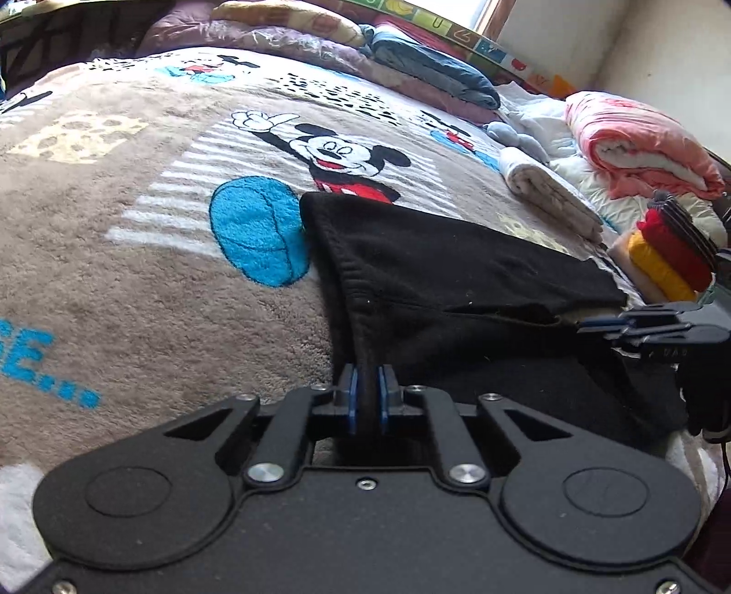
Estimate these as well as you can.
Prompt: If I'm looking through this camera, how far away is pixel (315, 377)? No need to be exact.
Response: 16 centimeters

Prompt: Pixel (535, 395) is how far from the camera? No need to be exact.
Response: 19 centimeters

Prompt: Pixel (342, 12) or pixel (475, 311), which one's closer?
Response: pixel (475, 311)

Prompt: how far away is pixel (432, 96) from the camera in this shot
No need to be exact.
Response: 104 centimeters

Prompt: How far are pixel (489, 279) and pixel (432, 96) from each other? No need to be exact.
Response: 104 centimeters

